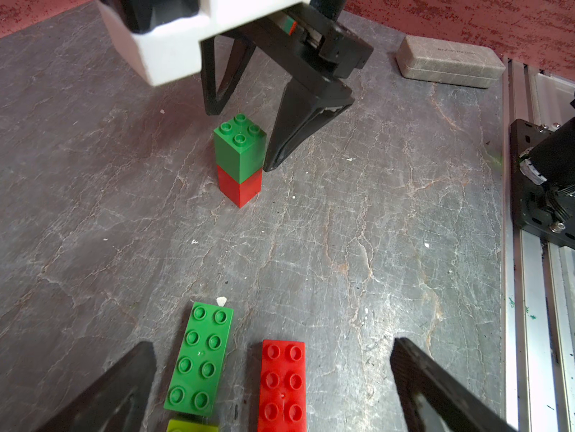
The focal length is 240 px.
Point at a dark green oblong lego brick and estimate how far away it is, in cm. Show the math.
Location: (238, 135)
Opposite edges: (221, 167), (258, 126)
Apparent span = √((258 - 221)² + (167 - 126)²) = 55 px
Real span ≈ 4.8 cm
Depth = focal length × real span / apparent span = 240 × 4.8 / 55 = 20.9 cm
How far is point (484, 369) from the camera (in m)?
0.203
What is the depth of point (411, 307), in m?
0.223
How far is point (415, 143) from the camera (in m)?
0.335
